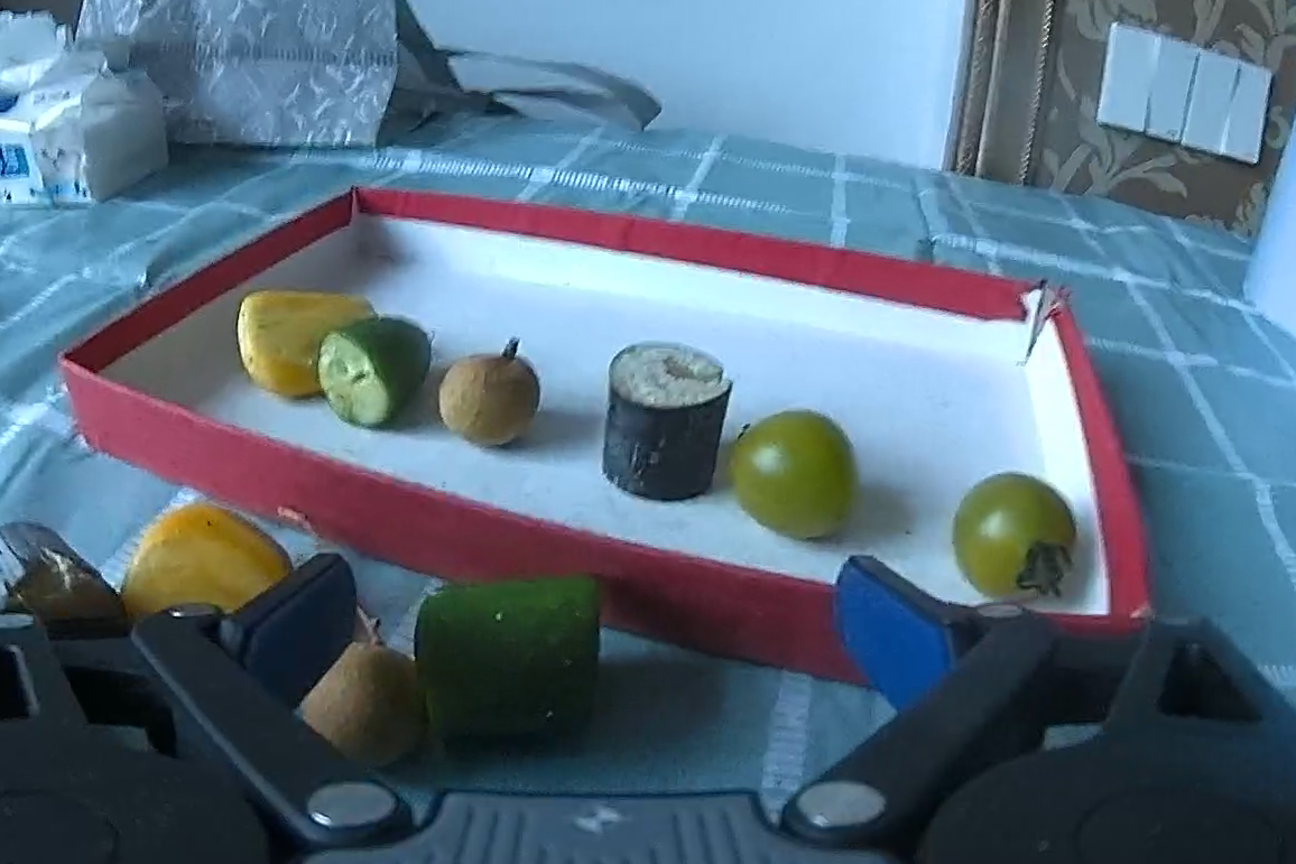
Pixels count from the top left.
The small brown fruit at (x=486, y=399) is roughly 3.1 centimetres across.
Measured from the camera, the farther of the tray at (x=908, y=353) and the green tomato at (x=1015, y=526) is the tray.
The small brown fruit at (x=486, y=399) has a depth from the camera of 24.6 centimetres.
